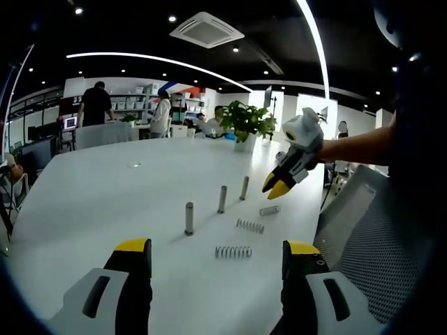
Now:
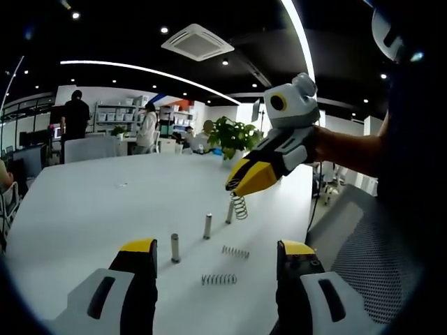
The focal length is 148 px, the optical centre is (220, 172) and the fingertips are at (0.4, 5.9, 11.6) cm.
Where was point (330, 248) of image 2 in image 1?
[342, 229]
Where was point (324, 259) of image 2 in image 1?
[336, 242]
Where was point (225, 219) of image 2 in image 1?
[239, 195]
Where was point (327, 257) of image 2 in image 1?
[339, 239]
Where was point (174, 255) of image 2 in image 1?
[188, 226]
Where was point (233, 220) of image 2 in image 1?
[247, 197]
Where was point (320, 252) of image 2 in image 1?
[333, 235]
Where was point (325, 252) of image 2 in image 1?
[338, 235]
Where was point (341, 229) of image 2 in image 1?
[353, 211]
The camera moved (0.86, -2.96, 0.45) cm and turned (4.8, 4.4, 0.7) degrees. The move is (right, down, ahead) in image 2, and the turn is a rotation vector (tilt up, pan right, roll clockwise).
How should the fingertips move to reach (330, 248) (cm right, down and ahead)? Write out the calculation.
In image 1: (342, 229)
Lens distortion: too large to triangulate
Depth ≈ 19.8 cm
Right of the camera ≈ 21.1 cm
Down from the camera ≈ 14.8 cm
From the fingertips = (right, down, depth) − fingertips = (21.1, 14.8, 19.8) − (0.4, 5.9, 11.6) = (20.7, 8.9, 8.2) cm
Between the fingers? no
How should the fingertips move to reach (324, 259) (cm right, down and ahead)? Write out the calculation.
In image 1: (336, 242)
Lens distortion: too large to triangulate
Depth ≈ 18.9 cm
Right of the camera ≈ 19.4 cm
Down from the camera ≈ 16.3 cm
From the fingertips = (right, down, depth) − fingertips = (19.4, 16.3, 18.9) − (0.4, 5.9, 11.6) = (19.0, 10.4, 7.3) cm
Between the fingers? no
